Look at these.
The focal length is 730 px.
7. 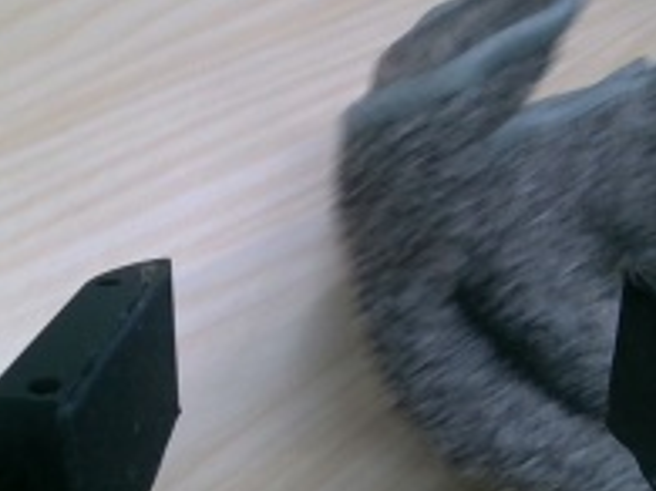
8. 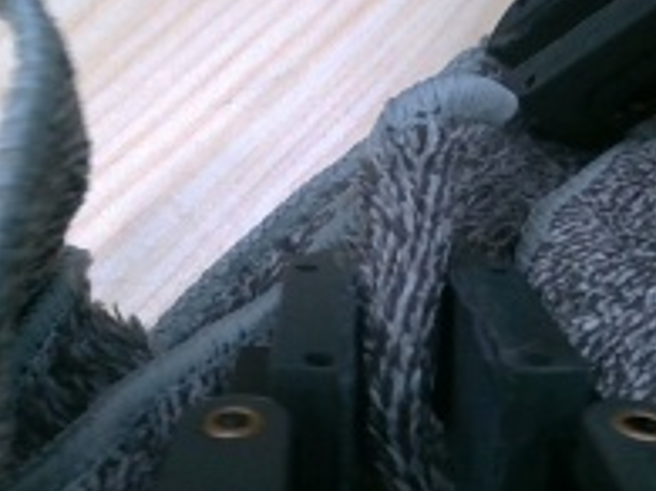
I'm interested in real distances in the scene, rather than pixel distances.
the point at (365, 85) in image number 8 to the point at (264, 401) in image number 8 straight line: 118 millimeters
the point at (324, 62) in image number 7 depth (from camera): 227 millimeters
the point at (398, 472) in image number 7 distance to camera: 156 millimeters
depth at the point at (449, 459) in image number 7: 154 millimeters
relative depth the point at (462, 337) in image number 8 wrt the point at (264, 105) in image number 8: -92 millimeters
